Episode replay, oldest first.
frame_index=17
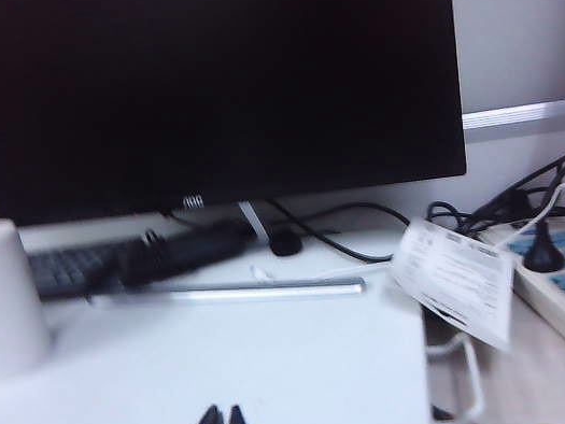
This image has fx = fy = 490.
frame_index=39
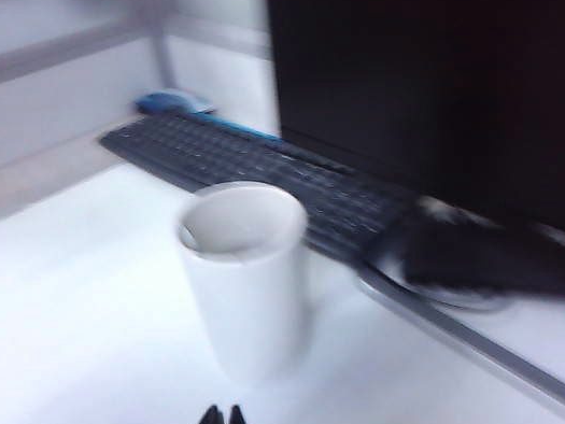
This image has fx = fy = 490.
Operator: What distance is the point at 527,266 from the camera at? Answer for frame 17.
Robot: It's roughly 47.0 centimeters from the lens.
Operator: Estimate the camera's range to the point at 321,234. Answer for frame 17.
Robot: 58.2 centimeters.
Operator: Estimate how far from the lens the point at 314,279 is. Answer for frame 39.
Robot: It's about 43.3 centimeters away.
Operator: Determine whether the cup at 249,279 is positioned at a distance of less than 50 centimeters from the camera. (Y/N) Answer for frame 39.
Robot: Y
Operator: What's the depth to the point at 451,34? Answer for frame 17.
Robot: Its depth is about 39.9 centimeters.
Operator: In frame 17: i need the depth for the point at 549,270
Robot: 45.7 centimeters or so.
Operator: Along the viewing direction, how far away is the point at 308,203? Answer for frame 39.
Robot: I'd estimate 48.1 centimeters.
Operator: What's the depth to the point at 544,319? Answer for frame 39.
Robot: Looks like 37.4 centimeters.
